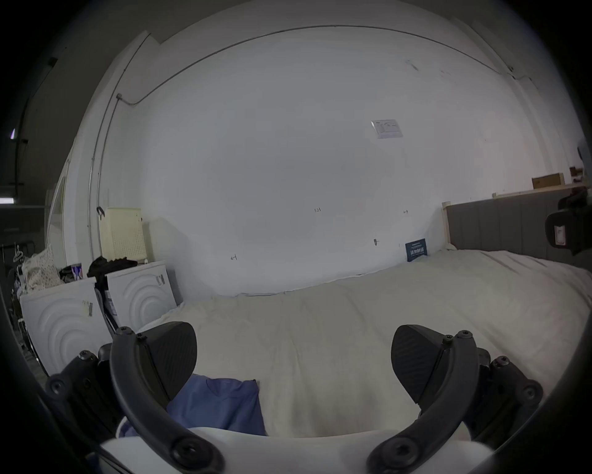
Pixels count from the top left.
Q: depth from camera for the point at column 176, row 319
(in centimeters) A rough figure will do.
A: It's roughly 75 centimeters from the lens.
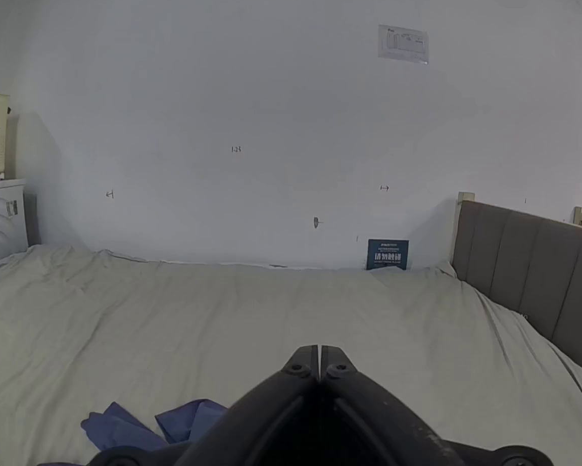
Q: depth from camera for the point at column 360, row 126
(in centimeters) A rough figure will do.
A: It's roughly 108 centimeters from the lens.
